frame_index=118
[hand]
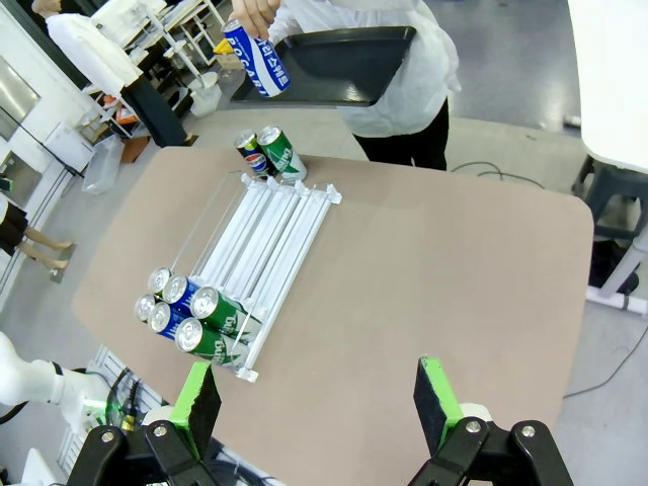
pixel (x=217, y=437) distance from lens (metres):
0.57
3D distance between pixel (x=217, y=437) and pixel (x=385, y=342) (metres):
0.33
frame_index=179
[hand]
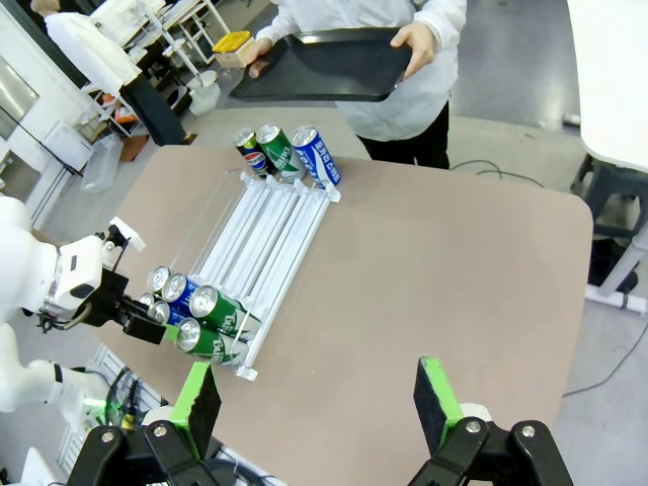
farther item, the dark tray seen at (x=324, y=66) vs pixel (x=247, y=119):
pixel (x=247, y=119)
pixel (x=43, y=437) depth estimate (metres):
1.87
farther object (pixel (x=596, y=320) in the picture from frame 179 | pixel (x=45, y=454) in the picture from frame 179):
pixel (x=45, y=454) in the picture from frame 179
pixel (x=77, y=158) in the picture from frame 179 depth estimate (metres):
3.18
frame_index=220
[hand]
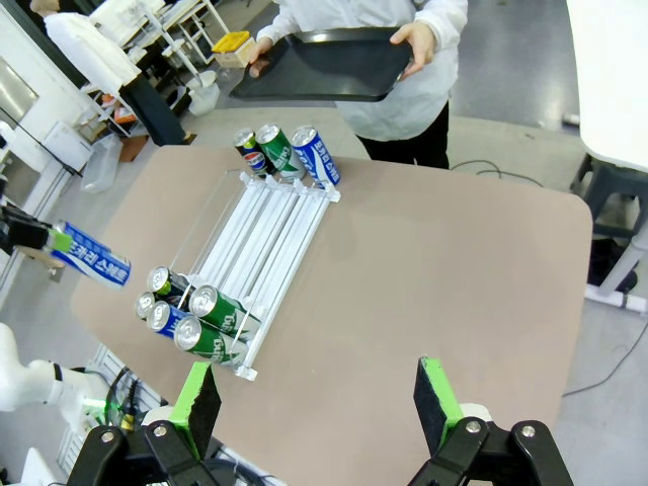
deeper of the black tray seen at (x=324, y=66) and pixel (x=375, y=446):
black tray seen at (x=324, y=66)
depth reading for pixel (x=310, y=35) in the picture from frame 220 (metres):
0.68
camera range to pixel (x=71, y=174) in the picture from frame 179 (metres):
3.46
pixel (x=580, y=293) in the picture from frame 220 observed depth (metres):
0.46
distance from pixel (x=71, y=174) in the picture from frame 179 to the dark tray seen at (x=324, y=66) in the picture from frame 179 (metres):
4.10
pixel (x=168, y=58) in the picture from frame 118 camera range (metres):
2.76
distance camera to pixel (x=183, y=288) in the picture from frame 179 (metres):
0.55
